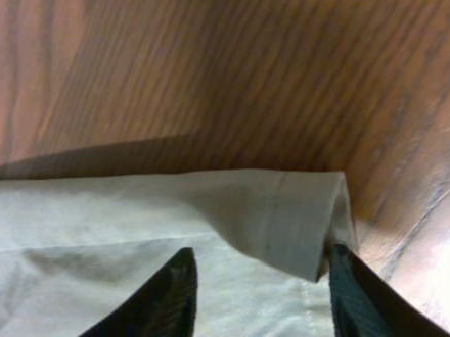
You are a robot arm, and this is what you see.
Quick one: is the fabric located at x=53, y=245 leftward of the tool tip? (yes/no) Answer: Yes
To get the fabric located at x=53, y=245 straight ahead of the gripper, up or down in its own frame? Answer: down
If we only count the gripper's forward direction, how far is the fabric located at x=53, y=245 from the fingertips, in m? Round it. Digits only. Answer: 0.06
